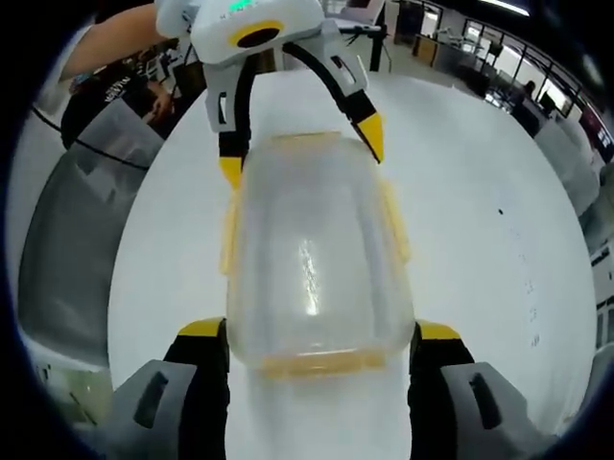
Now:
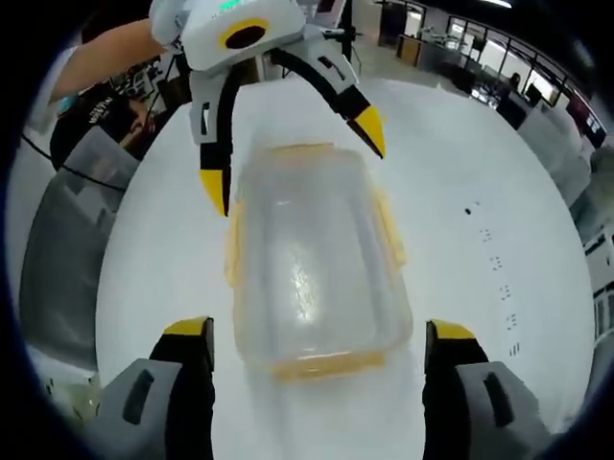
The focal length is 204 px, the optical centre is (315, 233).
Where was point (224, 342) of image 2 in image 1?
hidden
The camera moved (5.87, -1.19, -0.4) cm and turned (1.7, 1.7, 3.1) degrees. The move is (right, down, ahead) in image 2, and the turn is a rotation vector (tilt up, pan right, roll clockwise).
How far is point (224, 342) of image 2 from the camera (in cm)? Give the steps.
In image 1: hidden, so can't triangulate
Depth by eye ≈ 16.2 cm
